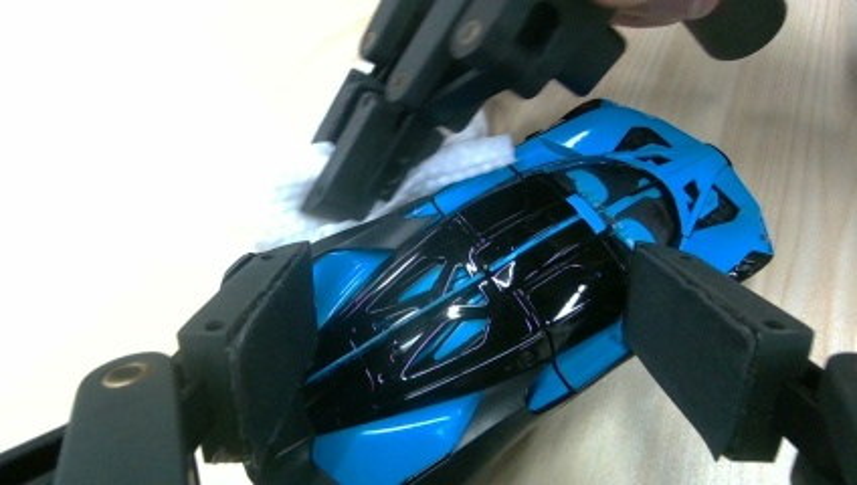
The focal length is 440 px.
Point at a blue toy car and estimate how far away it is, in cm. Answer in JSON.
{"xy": [471, 287], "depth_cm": 9.6}
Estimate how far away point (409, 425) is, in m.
0.09
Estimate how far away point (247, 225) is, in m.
0.12
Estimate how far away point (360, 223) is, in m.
0.12
